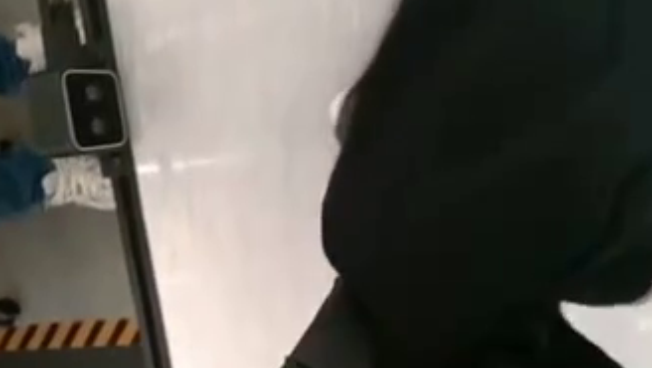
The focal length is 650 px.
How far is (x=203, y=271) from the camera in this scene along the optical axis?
0.383 meters

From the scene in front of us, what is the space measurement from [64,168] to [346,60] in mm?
1093

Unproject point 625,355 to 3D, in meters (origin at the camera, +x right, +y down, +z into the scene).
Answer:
(0.151, 0.086, 0.324)

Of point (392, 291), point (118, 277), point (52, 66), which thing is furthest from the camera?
point (118, 277)

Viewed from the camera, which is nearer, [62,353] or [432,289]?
[432,289]

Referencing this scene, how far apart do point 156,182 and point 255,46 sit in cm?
10.0

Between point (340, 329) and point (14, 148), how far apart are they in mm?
1396

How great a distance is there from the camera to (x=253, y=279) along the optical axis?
0.375m

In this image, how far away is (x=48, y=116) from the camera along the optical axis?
33.1 cm

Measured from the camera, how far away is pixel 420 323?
0.084m

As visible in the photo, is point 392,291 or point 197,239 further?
point 197,239

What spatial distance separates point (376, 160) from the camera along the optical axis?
0.109 metres

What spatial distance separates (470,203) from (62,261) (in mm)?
1446

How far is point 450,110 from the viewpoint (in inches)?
4.23

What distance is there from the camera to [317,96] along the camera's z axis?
1.134ft

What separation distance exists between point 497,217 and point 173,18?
0.973ft

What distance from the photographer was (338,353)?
75mm

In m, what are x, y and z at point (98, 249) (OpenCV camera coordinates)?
(-0.490, 0.142, 1.377)

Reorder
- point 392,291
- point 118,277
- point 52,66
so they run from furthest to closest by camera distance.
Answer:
point 118,277
point 52,66
point 392,291

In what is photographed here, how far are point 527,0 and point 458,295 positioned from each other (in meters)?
0.051

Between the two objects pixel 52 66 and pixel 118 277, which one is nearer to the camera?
pixel 52 66

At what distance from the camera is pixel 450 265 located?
0.102 metres

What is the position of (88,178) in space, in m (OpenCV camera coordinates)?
(-0.476, -0.011, 1.284)
